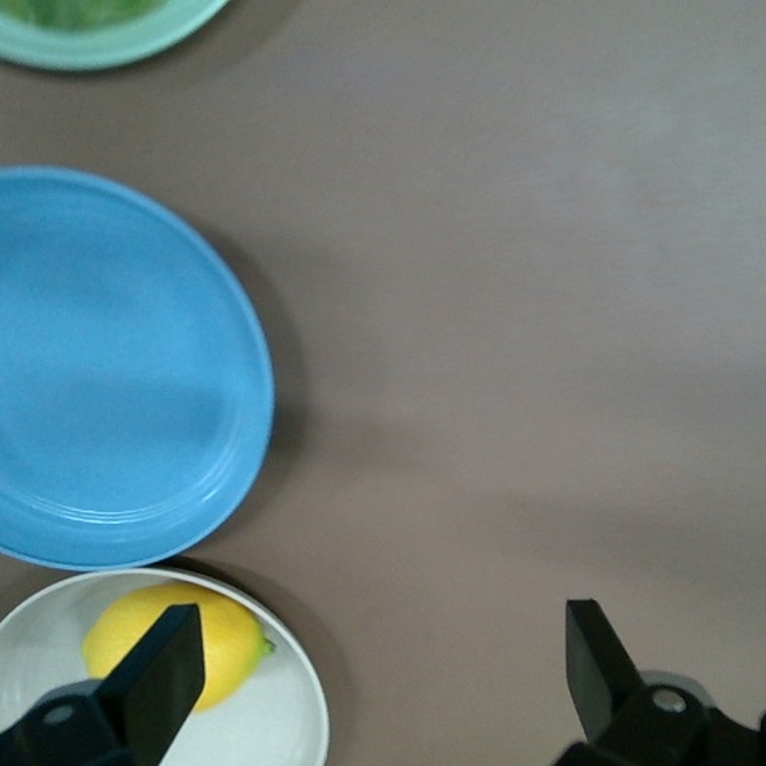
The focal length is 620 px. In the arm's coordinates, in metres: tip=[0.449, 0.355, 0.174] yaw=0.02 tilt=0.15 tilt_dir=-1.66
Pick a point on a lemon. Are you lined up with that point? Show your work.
Lemon: pixel (236, 645)
Where the gripper would land: (407, 417)
Offset right in the picture ≈ -0.090 m
Offset up in the picture ≈ -0.114 m
Picture right, in the arm's axes = (cos(yaw), sin(yaw)) = (cos(0.02), sin(0.02)) = (1.000, 0.020)
Picture up, in the arm's axes = (-sin(yaw), cos(yaw)) = (-0.020, 1.000)
Move = offset right * picture right + offset up * picture up = -0.090 * (1.000, 0.020) + (-0.114) * (-0.020, 1.000) = (-0.088, -0.116) m
Target = tip + move = (0.449, 0.355) + (-0.088, -0.116) = (0.361, 0.239) m
Length of the move = sqrt((-0.088)^2 + (-0.116)^2) = 0.146 m
Lined up (within 0.02 m)? 0.146 >= 0.02, so no
